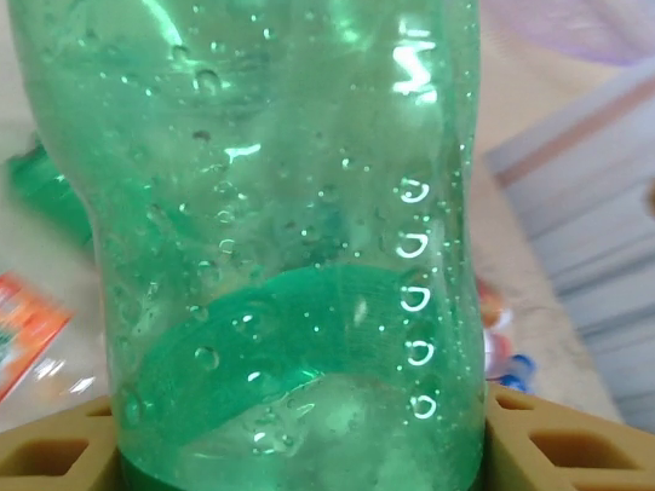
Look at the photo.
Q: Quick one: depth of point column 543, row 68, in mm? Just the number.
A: 425
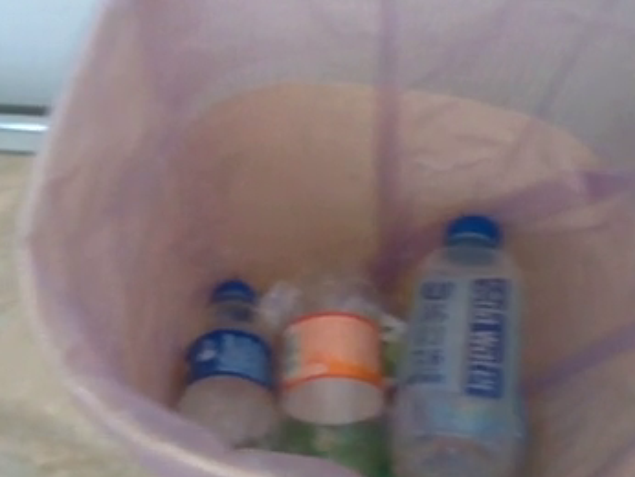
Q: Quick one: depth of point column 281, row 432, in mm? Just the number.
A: 398
